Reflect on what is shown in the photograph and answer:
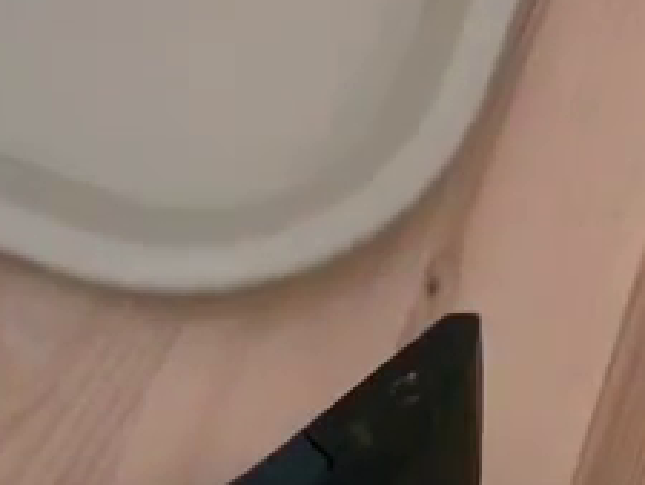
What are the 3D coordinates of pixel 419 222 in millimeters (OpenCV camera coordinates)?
(24, -5, 221)

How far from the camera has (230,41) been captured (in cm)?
23.1

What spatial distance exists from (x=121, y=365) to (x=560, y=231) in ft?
0.341

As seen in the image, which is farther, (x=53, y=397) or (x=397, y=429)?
(x=53, y=397)

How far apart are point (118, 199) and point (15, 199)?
0.074ft

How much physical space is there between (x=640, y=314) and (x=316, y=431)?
0.515ft

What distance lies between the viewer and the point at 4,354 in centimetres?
21.9

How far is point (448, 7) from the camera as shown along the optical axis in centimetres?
22.6

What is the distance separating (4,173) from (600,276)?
0.136m

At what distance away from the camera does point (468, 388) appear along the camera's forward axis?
0.310 feet

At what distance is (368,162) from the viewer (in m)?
0.221

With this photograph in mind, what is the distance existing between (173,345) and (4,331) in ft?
0.117

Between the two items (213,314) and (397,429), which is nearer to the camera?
(397,429)

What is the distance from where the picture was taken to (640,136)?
8.79 inches

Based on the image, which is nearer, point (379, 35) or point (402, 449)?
point (402, 449)

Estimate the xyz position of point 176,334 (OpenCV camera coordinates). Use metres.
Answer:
(-0.031, 0.020, 0.218)

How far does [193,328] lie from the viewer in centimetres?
21.8

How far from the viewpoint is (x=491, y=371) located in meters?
0.214

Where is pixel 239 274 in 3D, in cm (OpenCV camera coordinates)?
(-1.7, 0.7, 20.9)

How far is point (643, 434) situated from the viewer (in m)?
0.209

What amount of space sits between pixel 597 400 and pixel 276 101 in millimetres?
104
